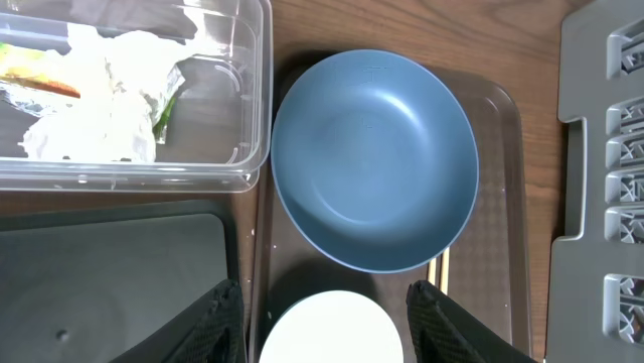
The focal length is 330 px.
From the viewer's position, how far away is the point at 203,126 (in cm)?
29.9

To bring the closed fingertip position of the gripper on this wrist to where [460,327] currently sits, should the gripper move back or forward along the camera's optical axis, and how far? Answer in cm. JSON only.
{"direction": "back", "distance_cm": 3.2}

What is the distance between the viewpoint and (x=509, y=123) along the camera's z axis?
15.57 inches

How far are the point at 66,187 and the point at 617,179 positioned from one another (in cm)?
52.8

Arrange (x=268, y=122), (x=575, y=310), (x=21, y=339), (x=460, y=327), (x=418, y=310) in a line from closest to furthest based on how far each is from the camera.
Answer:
(x=460, y=327) < (x=418, y=310) < (x=268, y=122) < (x=21, y=339) < (x=575, y=310)

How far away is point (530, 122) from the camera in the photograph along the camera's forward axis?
0.414m

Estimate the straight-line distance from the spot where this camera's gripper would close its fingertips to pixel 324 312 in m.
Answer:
0.208

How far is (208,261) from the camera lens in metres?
0.283

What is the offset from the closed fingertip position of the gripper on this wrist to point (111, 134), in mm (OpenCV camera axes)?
(-148, -67, 131)

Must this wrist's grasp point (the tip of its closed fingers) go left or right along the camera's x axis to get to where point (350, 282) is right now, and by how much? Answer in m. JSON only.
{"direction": "right", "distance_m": 0.026}

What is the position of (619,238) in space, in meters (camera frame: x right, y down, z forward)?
(0.302, 0.058, 0.332)

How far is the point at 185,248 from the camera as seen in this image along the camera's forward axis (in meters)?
0.279

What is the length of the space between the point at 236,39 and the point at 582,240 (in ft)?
1.399

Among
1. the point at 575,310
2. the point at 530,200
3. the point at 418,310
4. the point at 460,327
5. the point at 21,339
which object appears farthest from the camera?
the point at 530,200

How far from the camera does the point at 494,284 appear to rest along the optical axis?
363 millimetres

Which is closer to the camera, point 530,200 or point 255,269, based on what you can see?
point 255,269

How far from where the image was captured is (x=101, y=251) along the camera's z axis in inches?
10.25

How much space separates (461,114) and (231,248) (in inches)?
9.91

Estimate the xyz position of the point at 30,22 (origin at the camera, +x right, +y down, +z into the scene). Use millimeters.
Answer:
(-245, -132, 269)

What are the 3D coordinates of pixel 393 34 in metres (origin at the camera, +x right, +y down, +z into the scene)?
(0.079, -0.169, 0.374)

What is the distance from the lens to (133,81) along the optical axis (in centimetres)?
25.1

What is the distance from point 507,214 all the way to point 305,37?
30.3 cm

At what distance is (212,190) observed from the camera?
0.295m

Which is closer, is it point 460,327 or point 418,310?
point 460,327

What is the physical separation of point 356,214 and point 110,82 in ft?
0.776

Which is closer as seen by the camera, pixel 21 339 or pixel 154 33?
pixel 21 339

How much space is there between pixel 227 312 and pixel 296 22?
32.4cm
